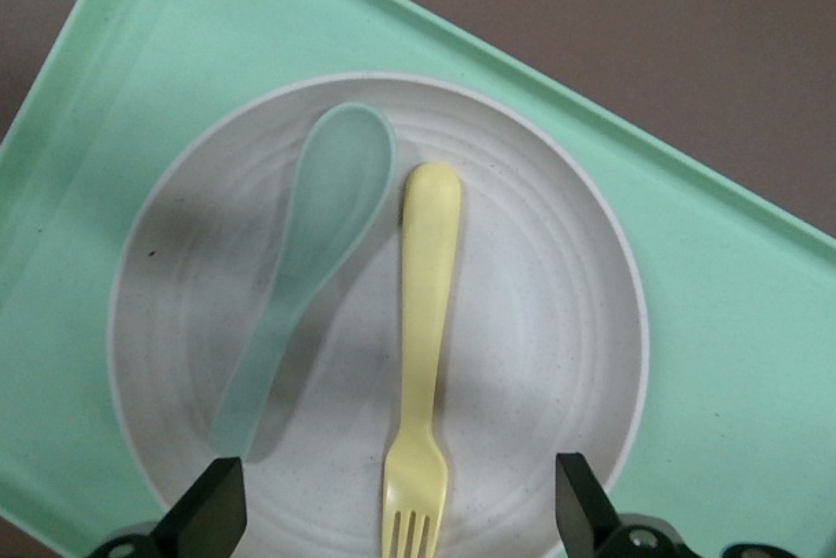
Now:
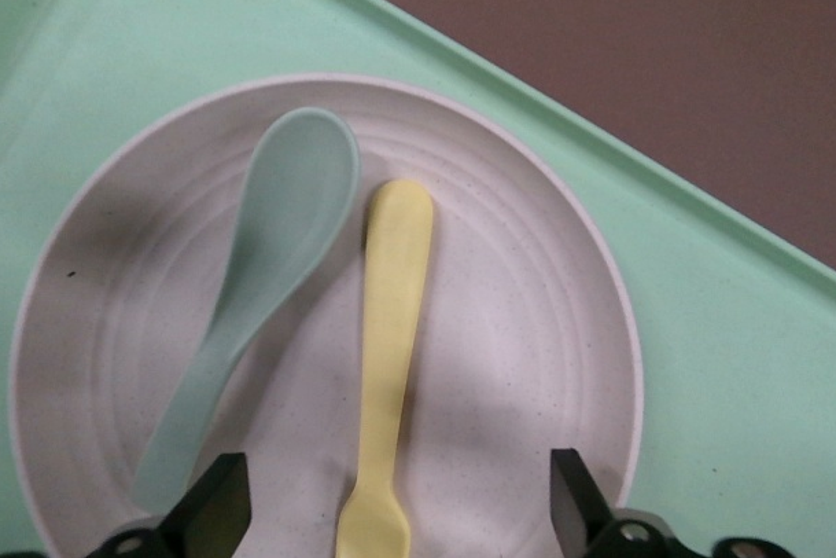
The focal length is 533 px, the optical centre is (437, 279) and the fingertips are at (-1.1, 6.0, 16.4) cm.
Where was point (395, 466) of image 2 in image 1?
[433, 415]
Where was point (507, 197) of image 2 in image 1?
[526, 175]
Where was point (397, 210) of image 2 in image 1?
[429, 191]
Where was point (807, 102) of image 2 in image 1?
[801, 80]
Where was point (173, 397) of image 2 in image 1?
[241, 357]
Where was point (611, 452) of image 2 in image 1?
[622, 397]
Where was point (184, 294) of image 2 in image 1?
[245, 269]
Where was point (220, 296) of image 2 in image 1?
[278, 269]
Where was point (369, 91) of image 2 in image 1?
[403, 86]
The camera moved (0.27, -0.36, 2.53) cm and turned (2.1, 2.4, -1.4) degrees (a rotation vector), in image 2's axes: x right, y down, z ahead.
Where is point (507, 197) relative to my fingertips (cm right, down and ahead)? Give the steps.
Same point in image 1: (526, 175)
Lens distortion: small
With the camera's turn undone = (526, 175) rotated by (-2.1, -2.4, 1.4) degrees = (505, 198)
Disparity in x = 505 - 507 = -2 px, too small to triangulate
Depth by eye ≈ 18.1 cm
Right of the camera = (x - centre x) · depth / focal length = (507 - 437) · 18.1 / 533 = 2.4 cm
Down from the camera = (y - centre y) · depth / focal length = (197 - 279) · 18.1 / 533 = -2.8 cm
Offset = (right, down, depth) - fingertips = (2.4, -2.8, 18.1) - (-1.1, 6.0, 16.4) = (3.5, -8.8, 1.7) cm
Is that point where the fingertips would close? no
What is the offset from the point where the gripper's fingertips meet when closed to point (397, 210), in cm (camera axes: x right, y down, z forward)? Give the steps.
Same point in image 1: (429, 191)
Lens distortion: small
With the camera's turn undone = (429, 191) rotated by (-2.1, -2.4, 1.4) degrees = (409, 210)
Disparity in x = 409 - 397 = 12 px
Pixels from centre = 409 - 437 = -28 px
Depth = (focal length · move right - pixels from centre · move ahead) / disparity = (533 · 0.27 - (-28) · 2.53) / 12 = (143.91 - (-70.84)) / 12 = 214.75 / 12 = 17.9 cm
Right of the camera = (x - centre x) · depth / focal length = (397 - 437) · 17.9 / 533 = -1.3 cm
Down from the camera = (y - centre y) · depth / focal length = (210 - 279) · 17.9 / 533 = -2.3 cm
Offset = (right, down, depth) - fingertips = (-1.3, -2.3, 17.9) - (-1.1, 6.0, 16.4) = (-0.2, -8.3, 1.5) cm
Is that point where the fingertips would close? no
